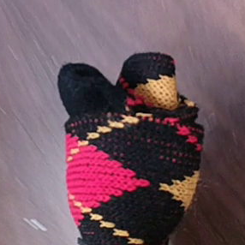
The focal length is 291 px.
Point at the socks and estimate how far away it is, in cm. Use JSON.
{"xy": [128, 163], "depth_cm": 7.2}
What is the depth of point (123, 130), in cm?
7.4
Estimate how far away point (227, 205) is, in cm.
12.5
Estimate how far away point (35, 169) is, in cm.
19.6
